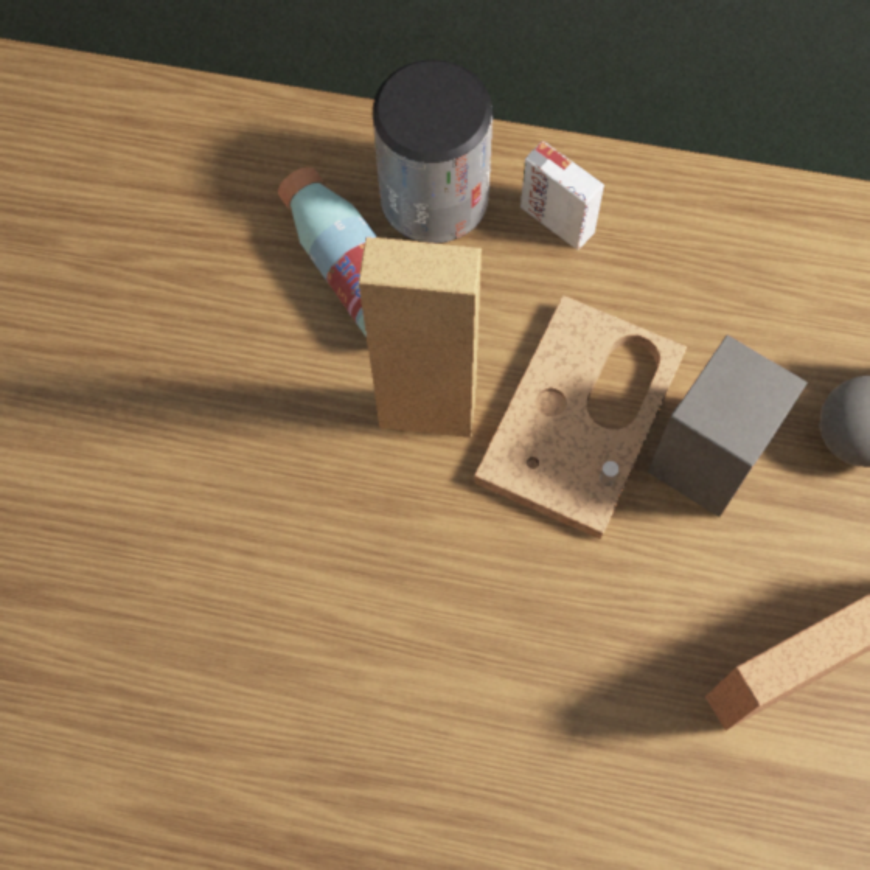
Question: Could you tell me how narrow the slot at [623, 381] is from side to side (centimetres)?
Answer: 3.3 cm

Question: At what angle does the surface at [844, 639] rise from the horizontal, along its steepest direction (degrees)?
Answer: 0°

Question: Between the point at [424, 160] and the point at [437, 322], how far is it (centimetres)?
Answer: 15.2 cm

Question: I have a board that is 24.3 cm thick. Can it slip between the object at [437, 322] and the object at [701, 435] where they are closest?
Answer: no

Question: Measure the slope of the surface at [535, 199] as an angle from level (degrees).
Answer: 90°

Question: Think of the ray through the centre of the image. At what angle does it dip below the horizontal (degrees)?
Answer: 70°

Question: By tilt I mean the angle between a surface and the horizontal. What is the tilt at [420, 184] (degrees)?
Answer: 90°

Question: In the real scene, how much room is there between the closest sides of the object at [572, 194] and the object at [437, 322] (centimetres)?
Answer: 13.0 cm

